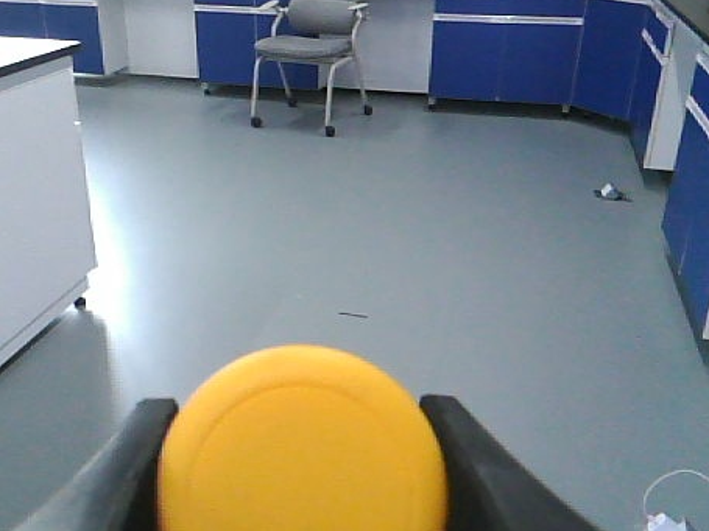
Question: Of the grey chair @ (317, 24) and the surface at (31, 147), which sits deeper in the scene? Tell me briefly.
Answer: The grey chair @ (317, 24) is farther.

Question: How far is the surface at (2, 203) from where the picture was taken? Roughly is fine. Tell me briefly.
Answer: The camera is 6 ft from the surface at (2, 203).

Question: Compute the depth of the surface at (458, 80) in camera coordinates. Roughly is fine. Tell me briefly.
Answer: About 15 ft.

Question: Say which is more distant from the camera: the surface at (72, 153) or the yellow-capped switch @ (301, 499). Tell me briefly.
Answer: I think the surface at (72, 153).

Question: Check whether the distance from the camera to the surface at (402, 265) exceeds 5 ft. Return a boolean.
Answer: True

